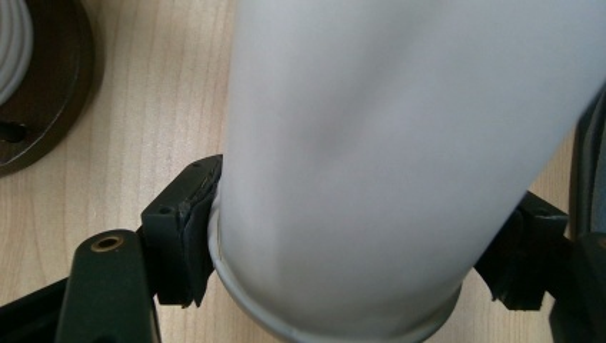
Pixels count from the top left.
- Can you tell me which is farther away, the white paper cup at (x=372, y=156) or the dark round stand at (x=43, y=92)? Answer in a sentence.
- Between the white paper cup at (x=372, y=156) and the dark round stand at (x=43, y=92), the greater distance from the camera belongs to the dark round stand.
- Can you tell me which is farther away, pixel (x=159, y=213) or pixel (x=598, y=183)? Answer in a sentence.
- Between pixel (x=159, y=213) and pixel (x=598, y=183), the greater distance from the camera belongs to pixel (x=598, y=183).
- Can you tell me which is farther away, pixel (x=529, y=265) or pixel (x=89, y=140)? Answer in a sentence.
- Between pixel (x=529, y=265) and pixel (x=89, y=140), the greater distance from the camera belongs to pixel (x=89, y=140).
- What depth would a depth sensor at the camera report for pixel (x=166, y=62) (cm)? Answer in a sentence.
- Measured from the camera, pixel (x=166, y=62) is 13.9 cm away.
- How far from the camera would you say pixel (x=152, y=110) is (cm)? Answer in a sentence.
- The distance from the camera to pixel (x=152, y=110) comes out to 13.7 cm.
- Along the viewing direction, how far away is pixel (x=156, y=57) (cm)? Answer in a sentence.
- The depth of pixel (x=156, y=57) is 13.8 cm.
- Pixel (x=529, y=265) from the dark round stand at (x=43, y=92), distance (cm)? Answer in a sentence.
- The dark round stand at (x=43, y=92) lies at a distance from pixel (x=529, y=265) of about 16.8 cm.
